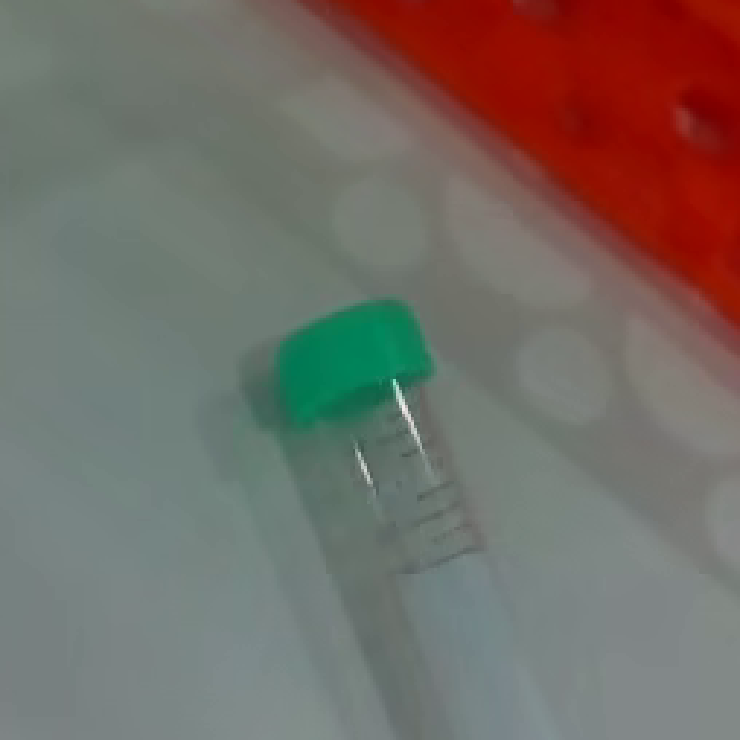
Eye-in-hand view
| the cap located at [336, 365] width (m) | 0.013 |
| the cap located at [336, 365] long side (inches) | 0.8 |
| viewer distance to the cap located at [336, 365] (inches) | 9.3 |
